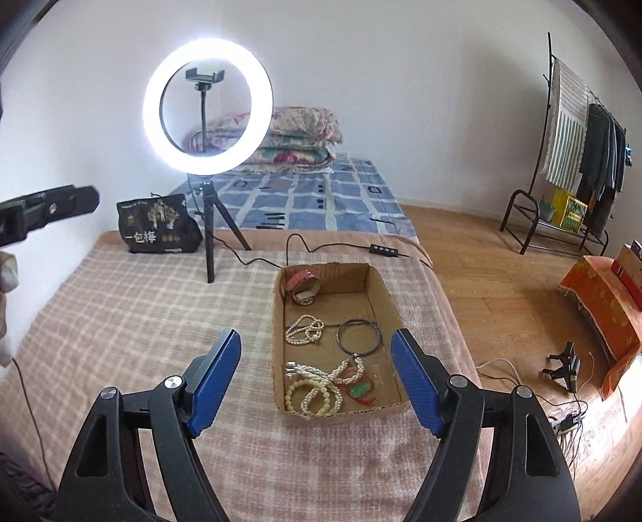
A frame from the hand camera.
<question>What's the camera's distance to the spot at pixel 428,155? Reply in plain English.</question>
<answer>About 145.8 cm from the camera.</answer>
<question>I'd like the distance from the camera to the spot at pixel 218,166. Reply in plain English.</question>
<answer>Roughly 39.6 cm.</answer>
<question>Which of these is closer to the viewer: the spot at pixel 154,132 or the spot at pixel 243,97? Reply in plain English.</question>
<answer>The spot at pixel 154,132, by the look of it.</answer>
